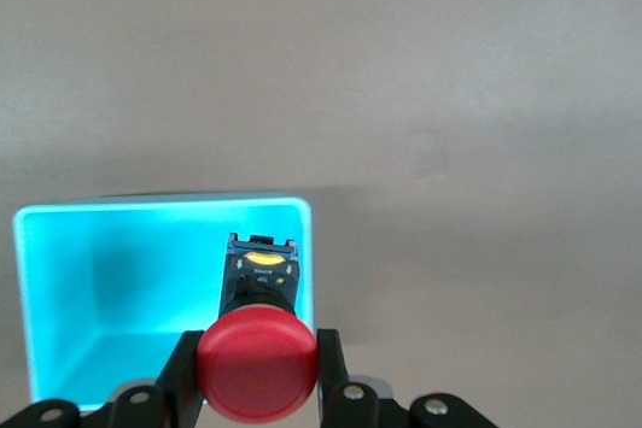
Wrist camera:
Query: If the red button stays put, which way does the cyan box seen at 121,271 go to reach it, right or left?
Result: Right
Query: Is the red button too wide for the robot's fingers, which open to 7.5 cm? Answer yes or no.
Result: No
Query: would the cyan box seen at 121,271 travel farther from the camera or closer to it on its way to the red button?
Result: Closer
